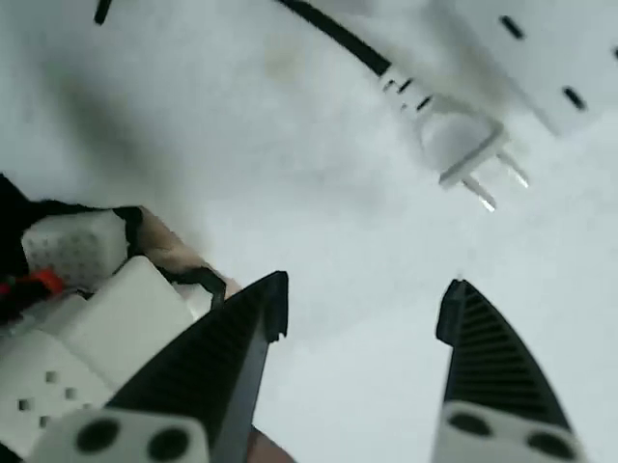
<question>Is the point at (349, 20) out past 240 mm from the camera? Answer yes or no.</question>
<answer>no</answer>
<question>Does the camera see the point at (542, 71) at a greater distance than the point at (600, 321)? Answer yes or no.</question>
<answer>no</answer>
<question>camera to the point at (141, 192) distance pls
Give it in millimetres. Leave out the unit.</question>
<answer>192</answer>
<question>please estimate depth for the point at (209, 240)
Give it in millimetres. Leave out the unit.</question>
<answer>198</answer>
